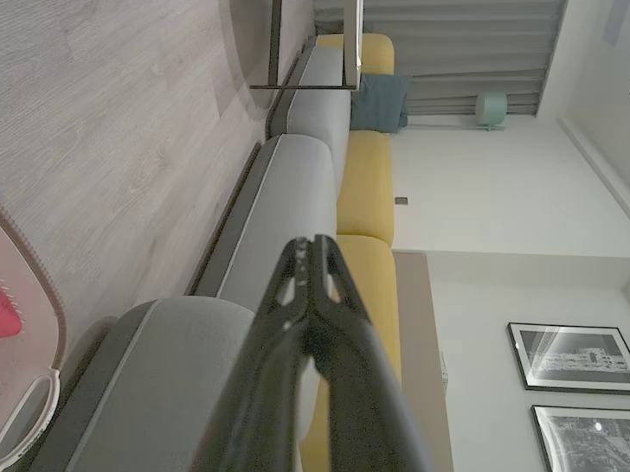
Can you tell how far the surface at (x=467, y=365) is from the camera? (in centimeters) Looks like 231.1 centimeters.
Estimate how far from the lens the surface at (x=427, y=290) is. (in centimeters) The surface at (x=427, y=290) sits about 244.4 centimeters away.
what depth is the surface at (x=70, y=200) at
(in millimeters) Around 724 millimeters.
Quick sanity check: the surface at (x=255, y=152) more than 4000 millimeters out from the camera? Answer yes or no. No
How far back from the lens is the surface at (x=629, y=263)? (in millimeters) Roughly 2614 millimeters.
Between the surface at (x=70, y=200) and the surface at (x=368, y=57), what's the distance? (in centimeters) Looks like 277.4 centimeters.
